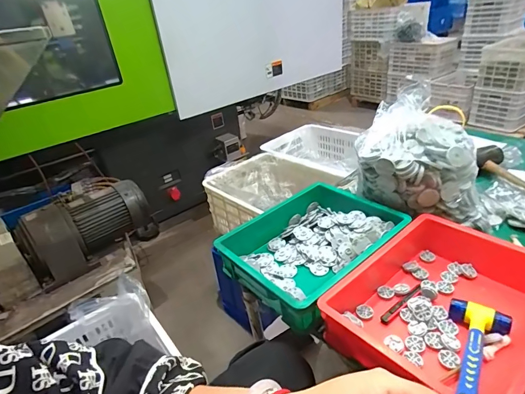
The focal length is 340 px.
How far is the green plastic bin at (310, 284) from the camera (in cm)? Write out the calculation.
Edges: (391, 208), (287, 325)
Real size ~ 34.0 cm
Size in pixels = sqrt((391 - 287)**2 + (325 - 208)**2) = 157 px
Depth = focal length * real size / size in pixels = 340 * 34.0 / 157 = 73.6 cm
